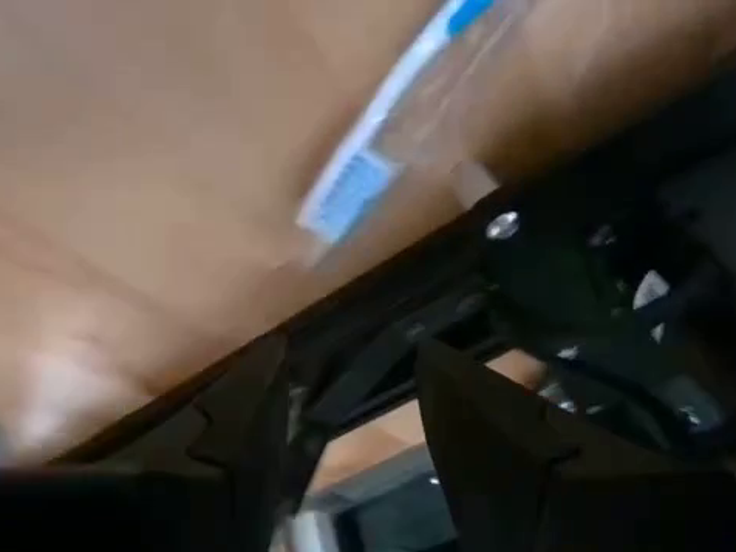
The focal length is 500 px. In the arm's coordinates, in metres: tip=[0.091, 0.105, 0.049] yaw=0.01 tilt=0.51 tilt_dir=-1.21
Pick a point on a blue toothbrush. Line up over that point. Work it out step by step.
Blue toothbrush: pixel (379, 116)
Where the gripper would land: (304, 177)
Gap right in the picture ≈ 0.021 m
Gap up in the picture ≈ 0.019 m
Picture right, in the arm's axes = (cos(yaw), sin(yaw)) = (cos(0.01), sin(0.01)) = (1.000, 0.010)
Picture up, in the arm's axes = (-sin(yaw), cos(yaw)) = (-0.010, 1.000)
Move = gap right · picture right + gap up · picture up = 0.021 · (1.000, 0.010) + 0.019 · (-0.010, 1.000) = (0.021, 0.019) m
Target = tip + move = (0.091, 0.105) + (0.021, 0.019) = (0.112, 0.124) m
Length of the move = √(0.021² + 0.019²) = 0.028 m
Lined up to begin with (within 0.02 m)? 0.028 ≥ 0.02, so no
